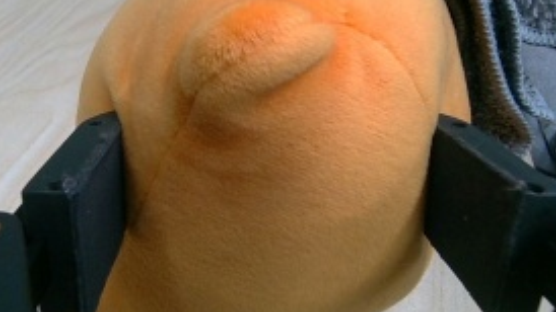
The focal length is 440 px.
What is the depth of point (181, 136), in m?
0.08
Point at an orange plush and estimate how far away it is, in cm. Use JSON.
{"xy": [274, 69], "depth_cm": 6.9}
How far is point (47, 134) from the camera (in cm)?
18.9
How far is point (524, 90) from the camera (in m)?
0.13
